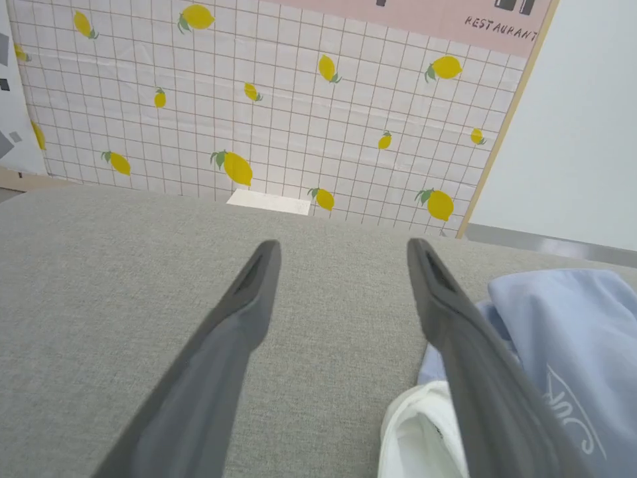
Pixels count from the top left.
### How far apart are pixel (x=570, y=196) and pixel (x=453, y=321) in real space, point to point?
about 51.7 inches

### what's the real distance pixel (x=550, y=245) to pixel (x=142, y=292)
about 53.4 inches

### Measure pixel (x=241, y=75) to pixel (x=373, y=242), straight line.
about 24.3 inches

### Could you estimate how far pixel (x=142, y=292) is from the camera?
about 10.4 inches

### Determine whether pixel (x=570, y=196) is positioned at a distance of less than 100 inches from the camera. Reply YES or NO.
YES

